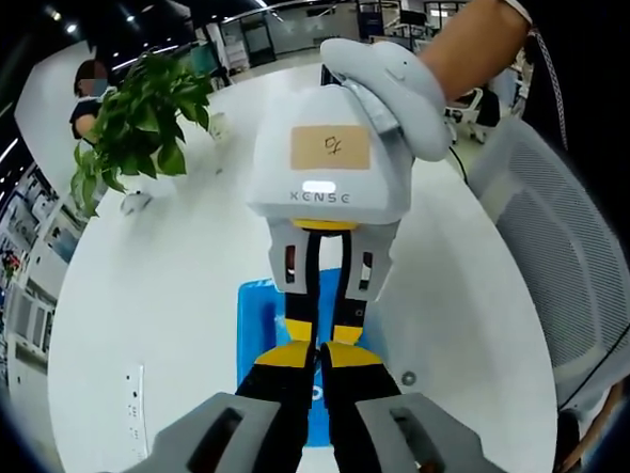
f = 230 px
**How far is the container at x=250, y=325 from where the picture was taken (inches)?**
That's 8.5in.

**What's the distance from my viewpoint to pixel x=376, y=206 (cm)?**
Roughly 7.0cm from the viewpoint.

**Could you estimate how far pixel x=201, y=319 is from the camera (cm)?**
About 26.5cm from the camera.

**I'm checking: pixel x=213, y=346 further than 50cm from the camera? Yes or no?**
no

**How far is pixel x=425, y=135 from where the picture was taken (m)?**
Pixel x=425, y=135 sits about 0.065m away.

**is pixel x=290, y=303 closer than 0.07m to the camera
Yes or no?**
no

